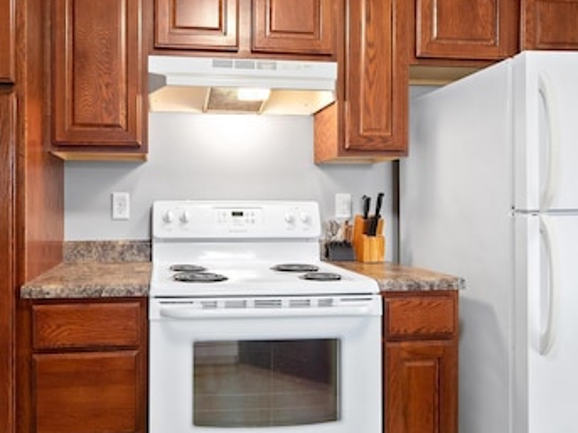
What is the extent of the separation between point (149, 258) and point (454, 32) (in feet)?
5.52

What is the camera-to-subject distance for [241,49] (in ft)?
7.61

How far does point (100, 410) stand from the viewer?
72.8 inches

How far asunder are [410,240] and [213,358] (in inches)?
47.8

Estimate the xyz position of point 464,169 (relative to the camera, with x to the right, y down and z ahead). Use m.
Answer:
(0.67, -0.18, 2.24)

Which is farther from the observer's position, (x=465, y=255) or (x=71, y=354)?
(x=465, y=255)

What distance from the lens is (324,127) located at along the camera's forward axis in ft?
8.56

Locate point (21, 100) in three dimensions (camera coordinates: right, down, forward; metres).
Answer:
(-0.90, -0.39, 1.83)

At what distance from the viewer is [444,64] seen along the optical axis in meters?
2.56

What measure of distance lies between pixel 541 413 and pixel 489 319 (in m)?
0.35

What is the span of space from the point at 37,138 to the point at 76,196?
0.54 m

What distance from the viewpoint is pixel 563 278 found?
1892mm

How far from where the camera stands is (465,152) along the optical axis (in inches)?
87.6

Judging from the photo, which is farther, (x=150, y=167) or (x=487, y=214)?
(x=150, y=167)

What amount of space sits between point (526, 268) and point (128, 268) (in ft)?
4.85

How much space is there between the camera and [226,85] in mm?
2133

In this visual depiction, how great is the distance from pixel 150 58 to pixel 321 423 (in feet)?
4.80

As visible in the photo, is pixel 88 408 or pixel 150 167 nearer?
pixel 88 408

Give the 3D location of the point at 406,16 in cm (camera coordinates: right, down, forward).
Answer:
(49, -85, 245)

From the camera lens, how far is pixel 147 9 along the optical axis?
223 centimetres

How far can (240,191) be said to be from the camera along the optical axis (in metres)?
2.70
